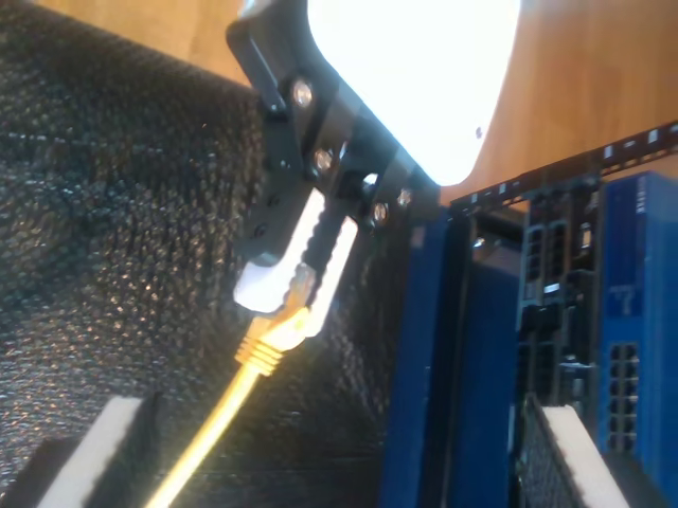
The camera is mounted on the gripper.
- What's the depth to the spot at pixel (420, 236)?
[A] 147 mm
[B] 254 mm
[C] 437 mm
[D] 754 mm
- [D]
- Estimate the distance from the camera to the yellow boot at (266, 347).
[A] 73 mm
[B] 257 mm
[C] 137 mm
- [B]
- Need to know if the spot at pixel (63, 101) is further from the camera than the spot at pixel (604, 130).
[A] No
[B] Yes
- [A]
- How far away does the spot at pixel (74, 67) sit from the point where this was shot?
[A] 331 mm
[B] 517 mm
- [B]
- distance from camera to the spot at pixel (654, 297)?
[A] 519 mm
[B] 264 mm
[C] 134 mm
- [A]
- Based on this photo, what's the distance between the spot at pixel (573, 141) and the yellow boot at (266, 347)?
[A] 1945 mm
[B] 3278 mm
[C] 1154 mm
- [A]
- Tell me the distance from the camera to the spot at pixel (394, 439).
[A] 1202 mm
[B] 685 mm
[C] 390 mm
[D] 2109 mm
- [B]
